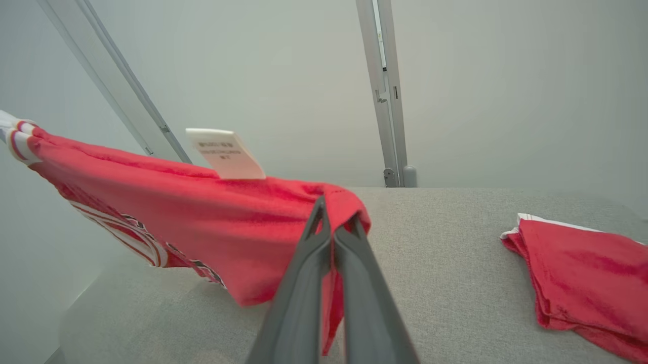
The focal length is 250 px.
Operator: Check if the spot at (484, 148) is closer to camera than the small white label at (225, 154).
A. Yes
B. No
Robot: B
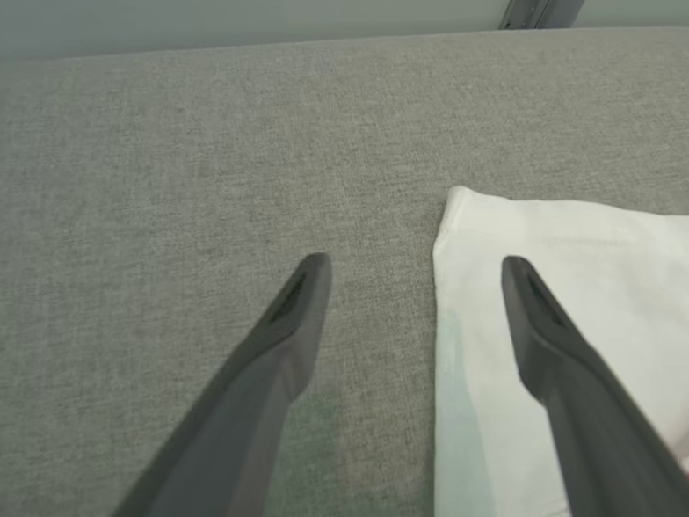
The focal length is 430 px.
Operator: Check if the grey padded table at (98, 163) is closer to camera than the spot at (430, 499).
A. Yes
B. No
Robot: B
